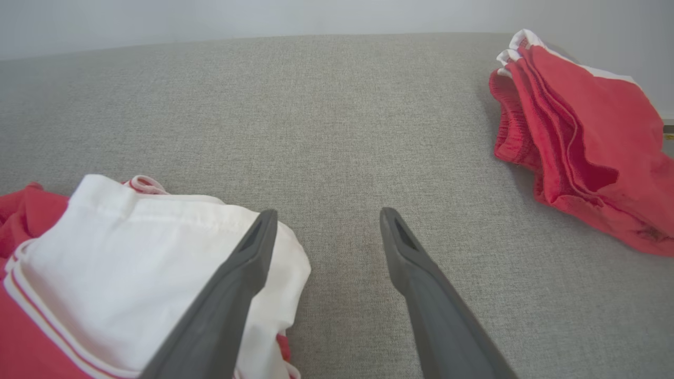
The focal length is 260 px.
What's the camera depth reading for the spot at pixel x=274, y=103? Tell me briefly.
About 231 mm.
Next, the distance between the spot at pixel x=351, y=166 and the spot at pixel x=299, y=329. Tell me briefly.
I'd say 118 mm.
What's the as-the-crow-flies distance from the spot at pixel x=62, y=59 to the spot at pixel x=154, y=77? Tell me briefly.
Just about 153 mm.
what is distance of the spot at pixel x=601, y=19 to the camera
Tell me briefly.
Close to 412 mm.
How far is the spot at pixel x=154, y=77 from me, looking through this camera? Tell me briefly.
256 mm or so.
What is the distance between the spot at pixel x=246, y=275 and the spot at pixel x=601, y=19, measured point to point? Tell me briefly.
approx 682 mm
